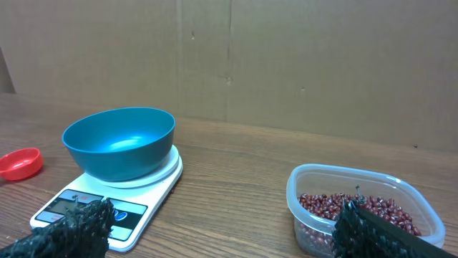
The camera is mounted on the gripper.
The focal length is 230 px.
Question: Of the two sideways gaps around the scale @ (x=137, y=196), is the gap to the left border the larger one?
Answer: No

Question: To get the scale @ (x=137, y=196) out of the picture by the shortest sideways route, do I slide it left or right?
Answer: Left

